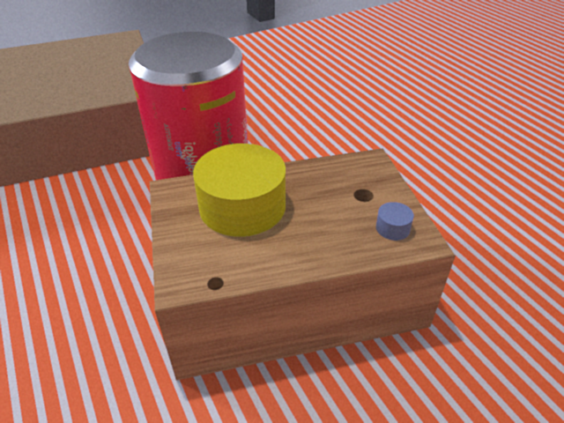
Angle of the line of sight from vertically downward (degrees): 48 deg
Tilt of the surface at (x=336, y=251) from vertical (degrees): 90 deg
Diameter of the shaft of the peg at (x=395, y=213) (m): 0.018 meters
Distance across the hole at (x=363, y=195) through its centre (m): 0.012 meters
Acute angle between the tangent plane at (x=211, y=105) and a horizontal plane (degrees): 90 deg
